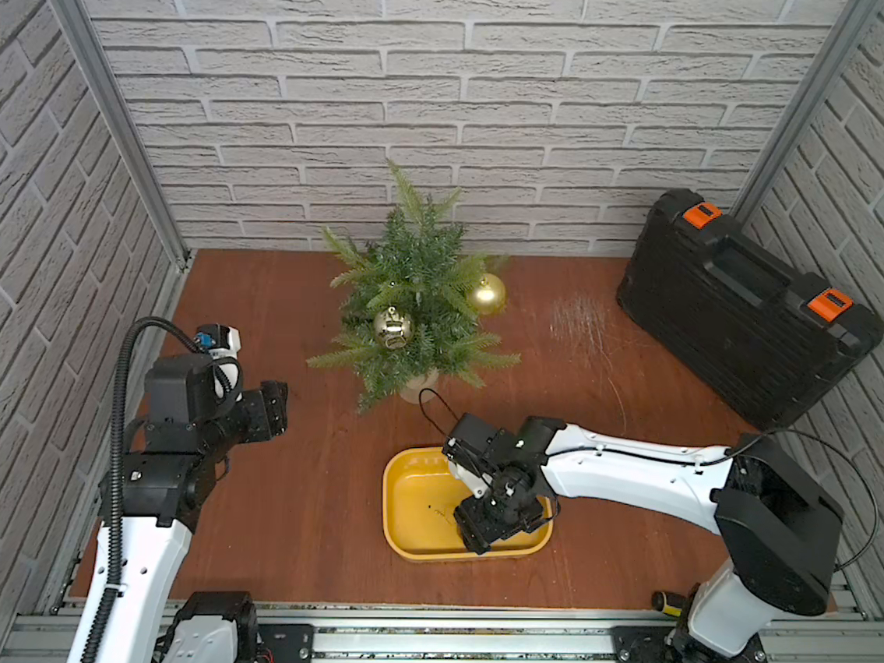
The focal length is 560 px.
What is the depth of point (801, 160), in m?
1.006
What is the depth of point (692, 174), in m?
1.117
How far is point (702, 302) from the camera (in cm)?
92.0
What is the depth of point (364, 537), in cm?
85.7
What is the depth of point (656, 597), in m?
0.795
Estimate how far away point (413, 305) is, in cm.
84.0
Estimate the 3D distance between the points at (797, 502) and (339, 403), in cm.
69.9
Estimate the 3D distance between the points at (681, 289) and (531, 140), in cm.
38.6
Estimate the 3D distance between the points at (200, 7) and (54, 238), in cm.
41.7
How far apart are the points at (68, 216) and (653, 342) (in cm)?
103.8
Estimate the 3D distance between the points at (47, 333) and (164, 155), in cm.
42.4
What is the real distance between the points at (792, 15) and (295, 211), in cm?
93.0
